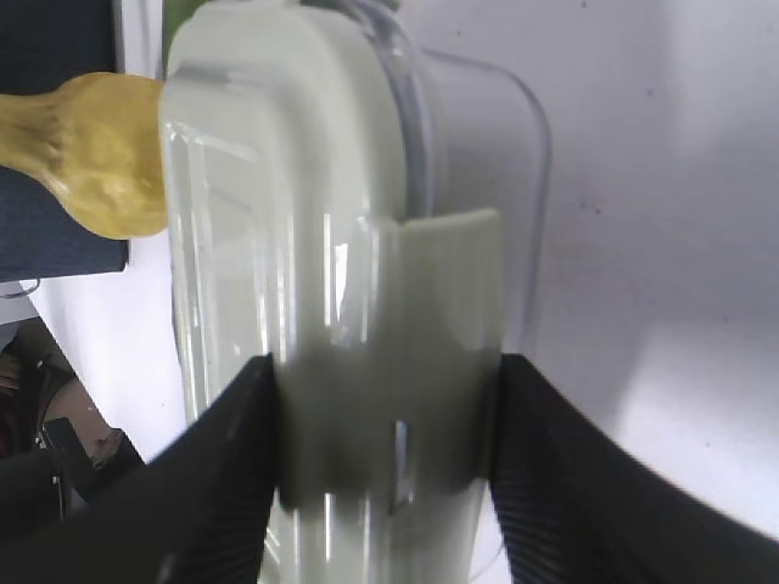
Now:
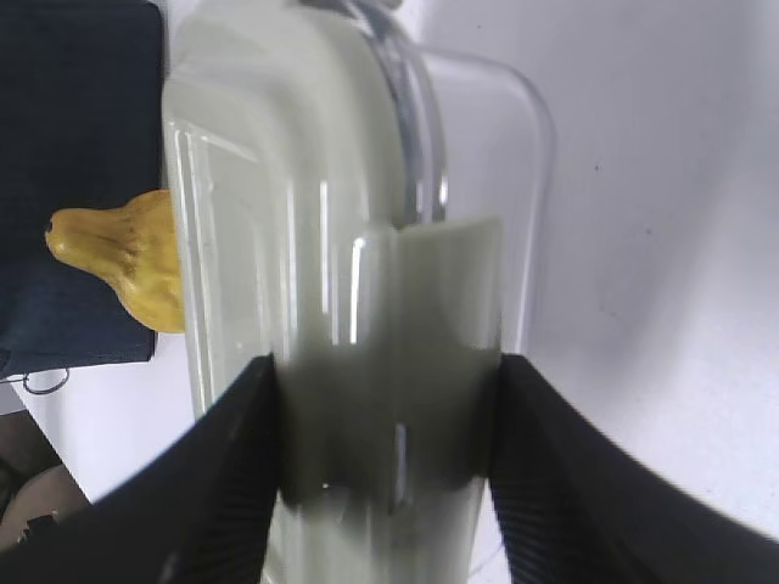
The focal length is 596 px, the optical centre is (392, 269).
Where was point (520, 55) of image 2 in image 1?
out of view
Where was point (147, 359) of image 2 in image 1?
[121, 269]
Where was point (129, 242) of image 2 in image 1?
[53, 134]
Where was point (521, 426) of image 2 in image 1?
on the gripper
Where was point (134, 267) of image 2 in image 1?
[60, 162]
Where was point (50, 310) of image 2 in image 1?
[1, 218]
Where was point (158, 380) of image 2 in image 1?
[135, 289]
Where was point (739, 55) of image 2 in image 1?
out of view
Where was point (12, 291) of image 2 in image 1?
out of view
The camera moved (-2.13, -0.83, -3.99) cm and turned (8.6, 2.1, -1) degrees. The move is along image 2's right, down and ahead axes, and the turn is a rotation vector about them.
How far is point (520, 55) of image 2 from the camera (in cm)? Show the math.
In image 1: out of view, so can't triangulate
Estimated depth: about 18.5 cm
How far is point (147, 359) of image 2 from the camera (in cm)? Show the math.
In image 1: (121, 269)
Lens distortion: small
With the camera's turn undone = (121, 269) rotated by (-8.6, -2.1, 1) degrees = (90, 355)
Parallax in x = 90 - 147 = -57 px
Pixels from centre = 90 - 392 = -302 px
Depth = (focal length * move right - pixels from centre * move ahead) / parallax = (596 * (-2.13) - (-302) * (-3.99)) / (-57) = (-1269.48 - 1204.98) / (-57) = -2474.46 / (-57) = 43.4 cm
